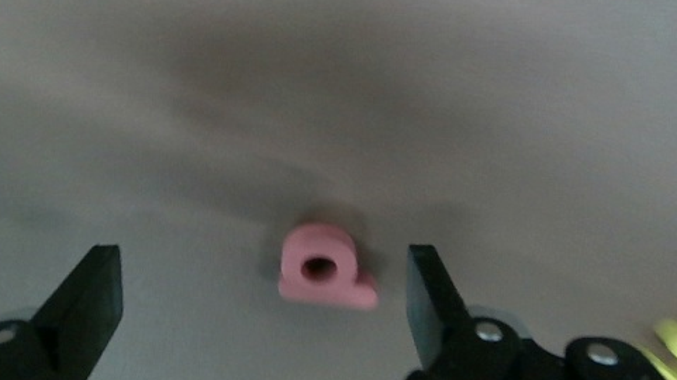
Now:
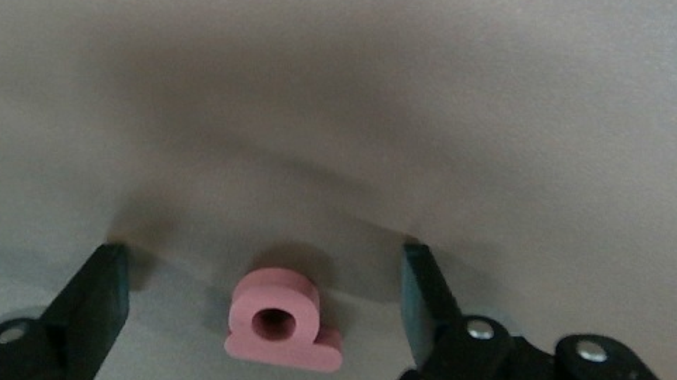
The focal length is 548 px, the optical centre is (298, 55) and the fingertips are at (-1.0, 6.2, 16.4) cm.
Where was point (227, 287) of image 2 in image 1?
[277, 239]
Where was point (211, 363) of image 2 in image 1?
[269, 304]
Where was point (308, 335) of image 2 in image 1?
[349, 278]
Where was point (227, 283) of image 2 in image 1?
[277, 235]
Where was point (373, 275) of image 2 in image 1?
[401, 227]
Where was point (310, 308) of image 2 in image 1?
[349, 255]
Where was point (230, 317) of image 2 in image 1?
[281, 264]
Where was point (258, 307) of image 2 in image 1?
[304, 256]
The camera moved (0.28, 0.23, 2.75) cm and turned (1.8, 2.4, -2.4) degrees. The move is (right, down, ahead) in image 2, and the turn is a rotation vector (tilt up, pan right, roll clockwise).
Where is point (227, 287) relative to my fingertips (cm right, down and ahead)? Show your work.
Match in image 1: (277, 239)
Lens distortion: small
With the camera's turn undone = (277, 239) rotated by (-1.8, -2.4, 2.4) degrees = (245, 257)
Shift in y = 257 - 287 = -30 px
Pixels from centre = 257 - 55 = 202 px
Depth = (focal length * move down - pixels from centre * move ahead) / shift = (548 * 0.23 - 202 * 2.75) / (-30) = (126.04 - 555.5) / (-30) = -429.46 / (-30) = 14.3 cm
Right of the camera = (x - centre x) * depth / focal length = (227 - 298) * 14.3 / 548 = -1.9 cm
Down from the camera = (y - centre y) * depth / focal length = (287 - 55) * 14.3 / 548 = 6.1 cm
From the fingertips = (right, down, depth) - fingertips = (-1.9, 6.1, 14.3) - (-1.0, 6.2, 16.4) = (-0.9, -0.1, -2.1) cm
Between the fingers? yes
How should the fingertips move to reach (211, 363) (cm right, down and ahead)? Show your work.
Match in image 1: (269, 304)
Lens distortion: small
With the camera's turn undone = (269, 304) rotated by (-1.8, -2.4, 2.4) degrees = (234, 324)
Shift in y = 324 - 363 = -39 px
Pixels from centre = 324 - 55 = 269 px
Depth = (focal length * move down - pixels from centre * move ahead) / shift = (548 * 0.23 - 269 * 2.75) / (-39) = (126.04 - 739.75) / (-39) = -613.71 / (-39) = 15.7 cm
Right of the camera = (x - centre x) * depth / focal length = (211 - 298) * 15.7 / 548 = -2.5 cm
Down from the camera = (y - centre y) * depth / focal length = (363 - 55) * 15.7 / 548 = 8.8 cm
From the fingertips = (right, down, depth) - fingertips = (-2.5, 8.8, 15.7) - (-1.0, 6.2, 16.4) = (-1.5, 2.6, -0.7) cm
Between the fingers? no
